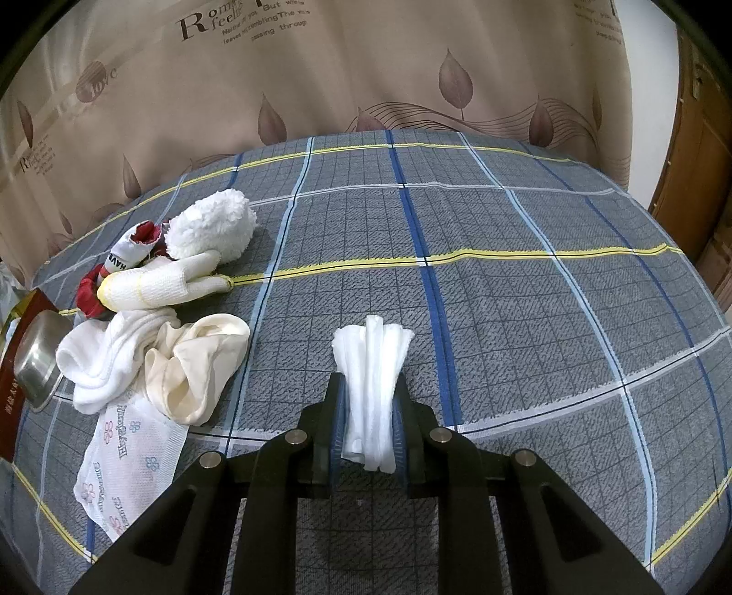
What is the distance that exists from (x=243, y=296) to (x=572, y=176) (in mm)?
402

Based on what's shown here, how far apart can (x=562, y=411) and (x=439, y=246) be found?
5.19 inches

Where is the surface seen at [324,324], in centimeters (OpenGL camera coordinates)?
(-2.2, -0.8, -15.4)

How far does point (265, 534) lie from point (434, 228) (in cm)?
20.6

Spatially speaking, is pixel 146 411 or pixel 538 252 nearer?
pixel 146 411

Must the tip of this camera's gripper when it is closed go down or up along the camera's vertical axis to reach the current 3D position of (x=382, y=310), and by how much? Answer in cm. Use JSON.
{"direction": "up", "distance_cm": 3.7}

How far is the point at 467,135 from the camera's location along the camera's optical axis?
33.2 cm

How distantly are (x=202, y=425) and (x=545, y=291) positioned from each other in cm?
21.4

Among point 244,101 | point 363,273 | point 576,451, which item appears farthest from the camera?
point 244,101

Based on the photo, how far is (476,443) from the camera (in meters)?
0.104

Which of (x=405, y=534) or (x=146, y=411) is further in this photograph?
(x=146, y=411)

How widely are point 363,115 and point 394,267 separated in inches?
11.36

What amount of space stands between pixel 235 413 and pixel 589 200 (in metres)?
0.376

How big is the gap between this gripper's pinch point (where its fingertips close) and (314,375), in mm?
26

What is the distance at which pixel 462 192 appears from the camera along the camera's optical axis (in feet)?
0.776

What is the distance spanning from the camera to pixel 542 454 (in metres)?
0.094

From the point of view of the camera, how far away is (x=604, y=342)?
0.122m

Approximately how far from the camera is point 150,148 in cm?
30.1

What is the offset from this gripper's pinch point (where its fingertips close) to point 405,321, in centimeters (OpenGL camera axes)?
(2.1, 3.0, -2.0)

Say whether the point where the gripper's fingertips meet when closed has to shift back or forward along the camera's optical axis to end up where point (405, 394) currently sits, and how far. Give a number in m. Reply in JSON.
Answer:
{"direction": "back", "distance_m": 0.033}

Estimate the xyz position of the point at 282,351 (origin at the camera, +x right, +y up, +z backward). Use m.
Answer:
(-0.044, -0.022, -0.145)

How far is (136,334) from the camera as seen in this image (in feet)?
0.360

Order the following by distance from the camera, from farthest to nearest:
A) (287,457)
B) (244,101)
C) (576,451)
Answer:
1. (244,101)
2. (576,451)
3. (287,457)

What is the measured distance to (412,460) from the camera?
0.066 metres

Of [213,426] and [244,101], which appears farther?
[244,101]

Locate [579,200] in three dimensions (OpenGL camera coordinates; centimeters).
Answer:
(23.4, 12.0, -22.3)

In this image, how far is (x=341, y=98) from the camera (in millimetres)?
302
